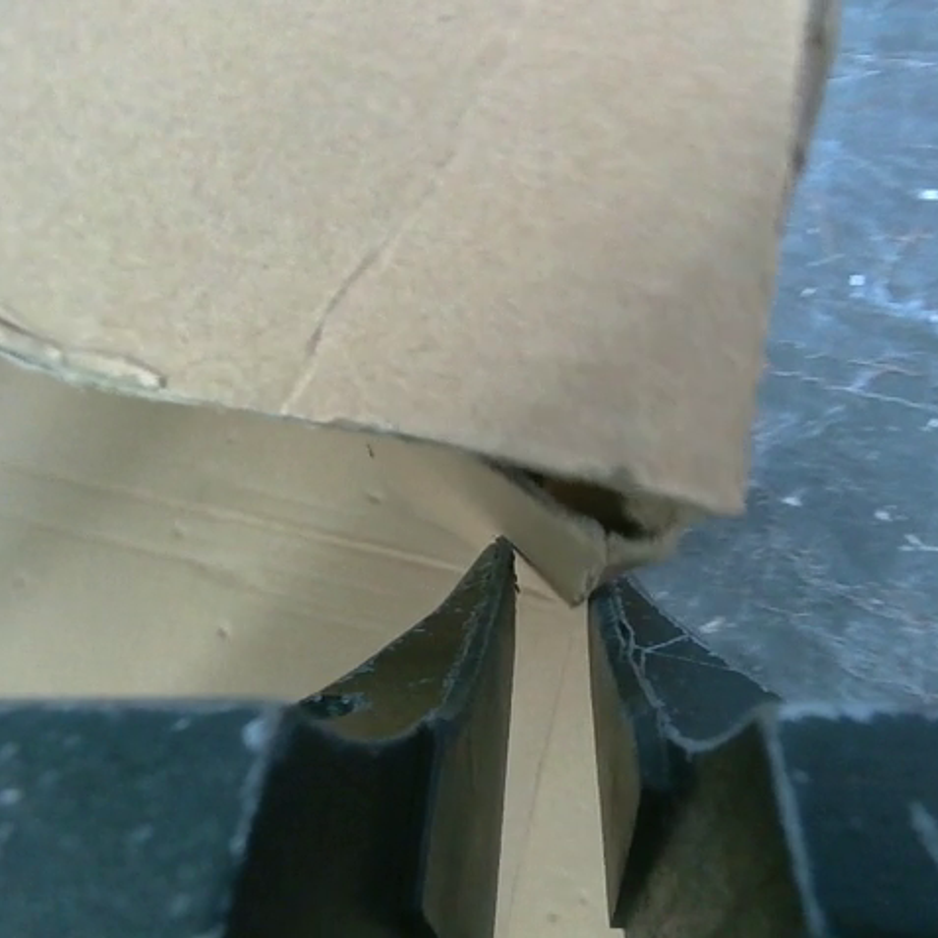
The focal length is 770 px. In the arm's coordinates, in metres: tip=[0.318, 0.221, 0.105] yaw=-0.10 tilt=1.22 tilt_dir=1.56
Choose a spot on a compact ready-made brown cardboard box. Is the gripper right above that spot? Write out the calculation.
Compact ready-made brown cardboard box: pixel (325, 293)
Spot straight below the gripper: (622, 622)
Offset right in the image ≈ -0.023 m
Offset up in the image ≈ 0.034 m
Image right, in the arm's axes = (cos(yaw), sin(yaw)) = (cos(-0.10), sin(-0.10)) = (0.995, -0.100)
Image up, in the arm's axes = (-sin(yaw), cos(yaw)) = (0.100, 0.995)
Move = offset right × image right + offset up × image up = -0.023 × (0.995, -0.100) + 0.034 × (0.100, 0.995) = (-0.019, 0.036) m
Target = tip + move = (0.318, 0.221) + (-0.019, 0.036) = (0.299, 0.257) m
Length of the move = √((-0.019)² + 0.036²) = 0.041 m
Lined up (within 0.02 m)? 0.041 ≥ 0.02, so no
